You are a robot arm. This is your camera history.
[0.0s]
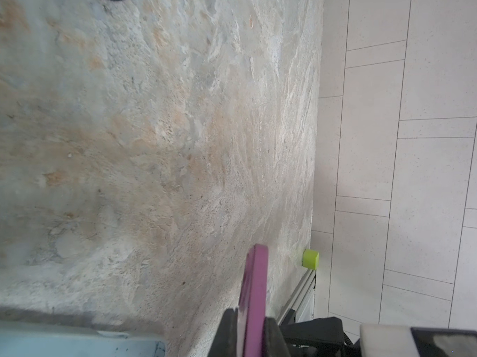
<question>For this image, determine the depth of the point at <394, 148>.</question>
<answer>It's 54.0 cm away.</answer>
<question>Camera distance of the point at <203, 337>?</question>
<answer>Somewhere near 22.0 cm.</answer>
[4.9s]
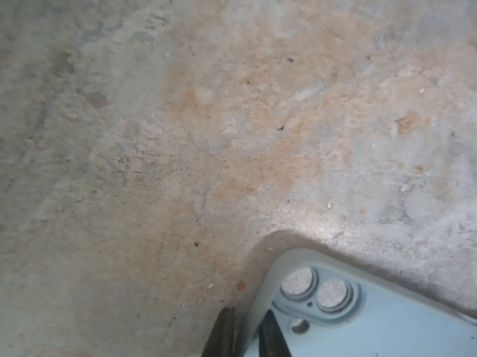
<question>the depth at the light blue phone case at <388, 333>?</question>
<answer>The depth is 10.2 cm.</answer>
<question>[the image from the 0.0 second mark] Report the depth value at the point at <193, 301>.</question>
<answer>20.3 cm from the camera.</answer>
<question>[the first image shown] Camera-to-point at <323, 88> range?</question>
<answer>That's 60.7 cm.</answer>
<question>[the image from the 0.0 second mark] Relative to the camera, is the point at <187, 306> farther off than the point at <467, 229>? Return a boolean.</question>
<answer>false</answer>
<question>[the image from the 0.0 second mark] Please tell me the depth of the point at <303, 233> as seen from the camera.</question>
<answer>About 51.9 cm from the camera.</answer>
